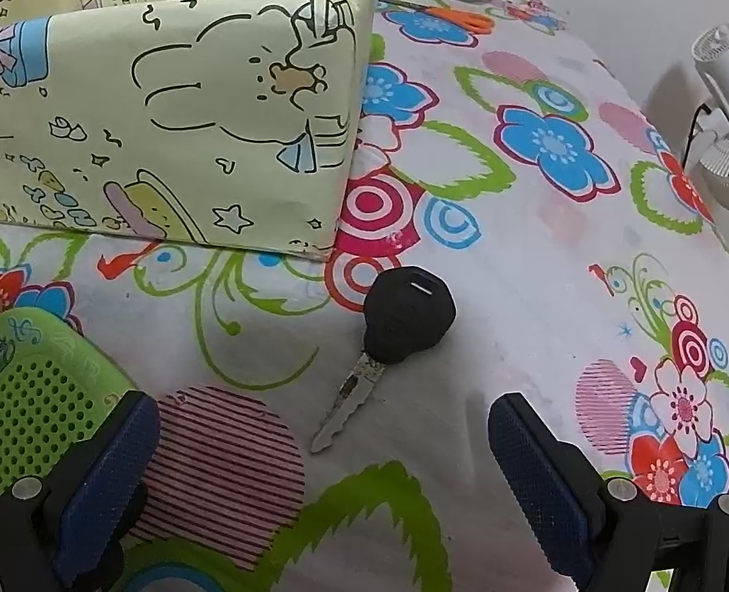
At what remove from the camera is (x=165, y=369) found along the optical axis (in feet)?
0.435

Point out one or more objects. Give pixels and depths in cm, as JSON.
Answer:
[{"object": "case", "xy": [21, 408], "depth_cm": 10.8}]

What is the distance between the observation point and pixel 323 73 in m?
0.096

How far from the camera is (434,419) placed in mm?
135

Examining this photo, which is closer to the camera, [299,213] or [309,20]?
[309,20]

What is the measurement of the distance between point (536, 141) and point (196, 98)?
19.7 centimetres

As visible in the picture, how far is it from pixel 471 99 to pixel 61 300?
0.245 meters

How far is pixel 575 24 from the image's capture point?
19.75 inches

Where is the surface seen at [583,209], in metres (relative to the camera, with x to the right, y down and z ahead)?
(0.113, -0.042, 0.200)

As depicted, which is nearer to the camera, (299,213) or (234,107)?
(234,107)

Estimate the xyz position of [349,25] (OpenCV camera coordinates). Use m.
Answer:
(-0.002, -0.063, 0.088)

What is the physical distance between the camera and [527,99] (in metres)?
0.256

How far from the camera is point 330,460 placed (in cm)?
12.4

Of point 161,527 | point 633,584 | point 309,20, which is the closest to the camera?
point 633,584

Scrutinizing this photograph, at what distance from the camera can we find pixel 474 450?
0.426ft

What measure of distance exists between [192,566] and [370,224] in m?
0.141

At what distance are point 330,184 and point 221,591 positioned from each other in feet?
0.408

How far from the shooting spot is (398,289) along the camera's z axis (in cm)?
15.6
